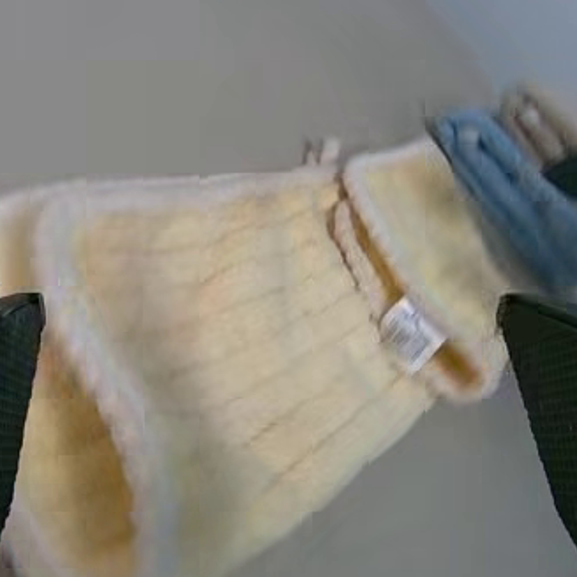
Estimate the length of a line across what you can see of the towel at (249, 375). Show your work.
Actual size ≈ 12.7 cm
Edges: (180, 177), (301, 521)
Apparent size = √((301 − 180)² + (521 − 177)²) = 365 px
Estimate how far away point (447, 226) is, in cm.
40.1
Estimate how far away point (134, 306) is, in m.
0.201
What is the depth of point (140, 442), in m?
0.163
